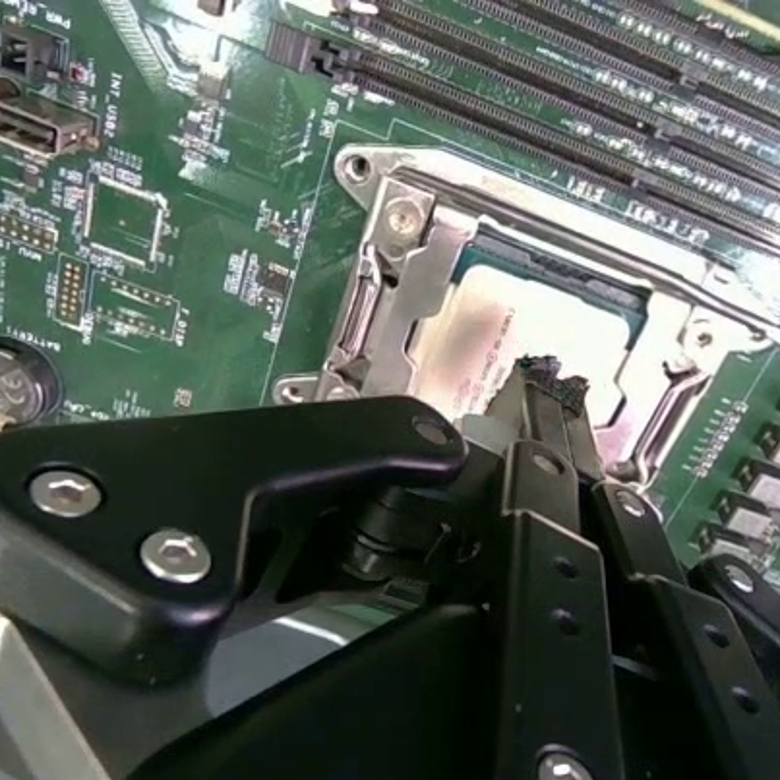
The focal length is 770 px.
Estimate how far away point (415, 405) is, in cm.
12.3
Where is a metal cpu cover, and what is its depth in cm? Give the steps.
Pixel: (484, 271)
Opposite edges: (354, 274), (714, 371)
Size in pixels = sqrt((714 - 354)^2 + (371 - 274)^2) = 373 px
Real size: about 8.3 cm
Depth = focal length * real size / size in pixels = 770 * 8.3 / 373 = 17.1 cm
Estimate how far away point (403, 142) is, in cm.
15.5
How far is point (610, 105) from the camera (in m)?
0.148
